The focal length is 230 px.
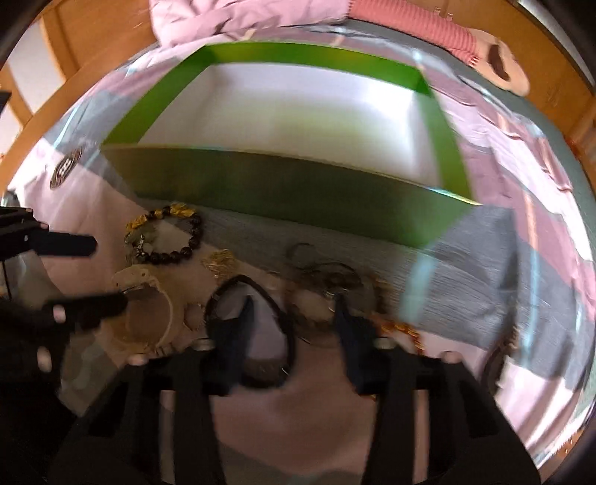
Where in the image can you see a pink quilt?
(231, 14)

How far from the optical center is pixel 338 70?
0.718ft

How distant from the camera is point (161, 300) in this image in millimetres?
152

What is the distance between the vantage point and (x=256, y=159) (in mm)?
119

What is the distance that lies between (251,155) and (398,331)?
152 mm

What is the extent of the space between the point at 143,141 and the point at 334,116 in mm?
208

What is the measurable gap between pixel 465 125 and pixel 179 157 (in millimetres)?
393

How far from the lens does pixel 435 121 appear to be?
0.538 ft

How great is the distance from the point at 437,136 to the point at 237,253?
20.1 cm

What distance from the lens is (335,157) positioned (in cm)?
20.6

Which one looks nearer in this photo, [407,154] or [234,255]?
[234,255]

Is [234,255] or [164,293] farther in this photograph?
[234,255]

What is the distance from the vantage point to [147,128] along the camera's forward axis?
0.172 metres

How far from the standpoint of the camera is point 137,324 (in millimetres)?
142

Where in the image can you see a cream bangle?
(163,313)

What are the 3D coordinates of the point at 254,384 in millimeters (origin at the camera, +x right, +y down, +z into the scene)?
(-27, 95, 132)

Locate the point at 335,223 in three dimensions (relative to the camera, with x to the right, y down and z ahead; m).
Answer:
(0.030, -0.014, 0.167)

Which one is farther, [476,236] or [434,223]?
[476,236]

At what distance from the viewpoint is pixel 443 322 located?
0.485ft
